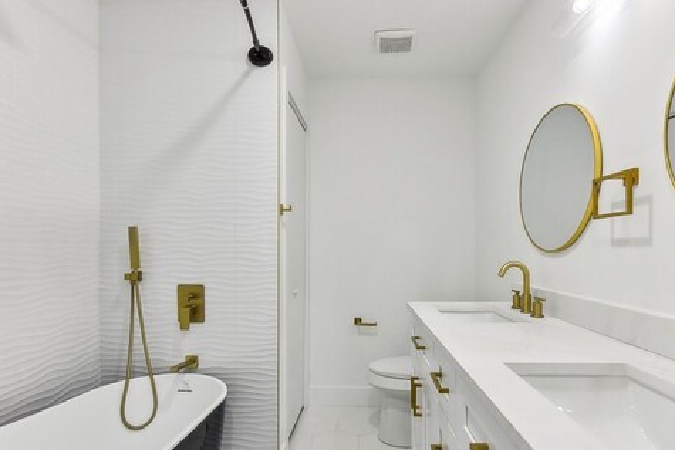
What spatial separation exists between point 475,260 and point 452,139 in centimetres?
86

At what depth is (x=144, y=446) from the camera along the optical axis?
1.58 metres

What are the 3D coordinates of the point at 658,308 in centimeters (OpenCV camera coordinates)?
(91, 24, 103)

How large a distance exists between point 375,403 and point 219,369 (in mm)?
1281

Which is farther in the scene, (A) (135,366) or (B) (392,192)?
(B) (392,192)

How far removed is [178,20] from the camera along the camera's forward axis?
194 cm

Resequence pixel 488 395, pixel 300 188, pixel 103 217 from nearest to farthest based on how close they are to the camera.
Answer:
pixel 488 395
pixel 103 217
pixel 300 188

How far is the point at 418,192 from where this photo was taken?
2.67m

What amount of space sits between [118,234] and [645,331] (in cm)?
215

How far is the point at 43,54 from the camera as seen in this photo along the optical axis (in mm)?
1654

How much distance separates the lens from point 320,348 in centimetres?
264

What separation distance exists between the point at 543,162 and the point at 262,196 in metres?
1.32

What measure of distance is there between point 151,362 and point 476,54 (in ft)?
8.39

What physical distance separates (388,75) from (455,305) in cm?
170

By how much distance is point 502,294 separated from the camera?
2120mm

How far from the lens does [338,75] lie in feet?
8.94

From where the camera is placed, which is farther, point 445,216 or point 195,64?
point 445,216

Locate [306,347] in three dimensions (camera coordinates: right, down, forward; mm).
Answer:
(-216, 867, 2605)

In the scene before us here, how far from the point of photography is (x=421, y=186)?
267 cm

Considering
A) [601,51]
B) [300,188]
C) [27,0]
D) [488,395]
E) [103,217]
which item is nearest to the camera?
[488,395]

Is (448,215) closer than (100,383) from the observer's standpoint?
No

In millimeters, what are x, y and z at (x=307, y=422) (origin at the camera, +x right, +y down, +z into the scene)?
(-189, 1283, 2356)

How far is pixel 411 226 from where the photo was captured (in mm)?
2662
